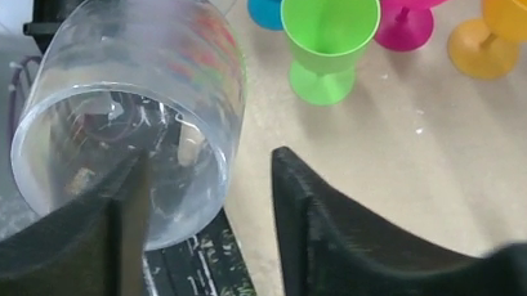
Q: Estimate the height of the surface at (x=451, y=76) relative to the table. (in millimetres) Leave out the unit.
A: 0
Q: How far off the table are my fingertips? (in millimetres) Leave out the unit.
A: 420
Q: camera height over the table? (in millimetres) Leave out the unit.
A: 566
